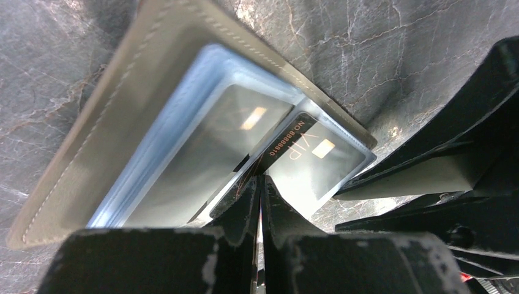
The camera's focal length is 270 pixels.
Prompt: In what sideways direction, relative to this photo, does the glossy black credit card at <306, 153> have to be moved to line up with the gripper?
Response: Left.

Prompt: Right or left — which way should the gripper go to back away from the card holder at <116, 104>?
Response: Right.

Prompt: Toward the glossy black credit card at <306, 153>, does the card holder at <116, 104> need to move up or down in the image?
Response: Down.

